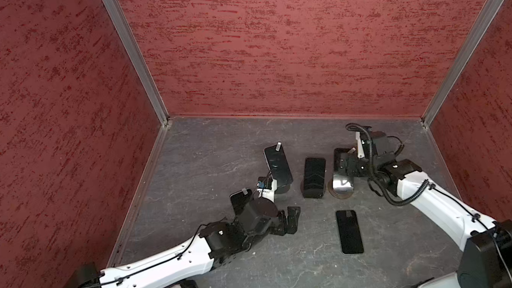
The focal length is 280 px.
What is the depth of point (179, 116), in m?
1.256
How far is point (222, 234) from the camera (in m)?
0.571
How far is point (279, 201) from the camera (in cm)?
97.4
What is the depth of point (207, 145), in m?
1.139
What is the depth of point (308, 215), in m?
0.943
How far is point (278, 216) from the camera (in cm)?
68.5
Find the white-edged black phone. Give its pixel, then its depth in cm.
(351, 240), 88.5 cm
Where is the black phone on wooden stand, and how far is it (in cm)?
(314, 168), 95.1 cm
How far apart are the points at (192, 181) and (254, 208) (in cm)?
53.0
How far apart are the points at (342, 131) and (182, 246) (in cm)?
84.6
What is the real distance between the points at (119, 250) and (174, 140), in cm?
45.3
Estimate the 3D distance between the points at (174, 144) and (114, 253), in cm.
44.0
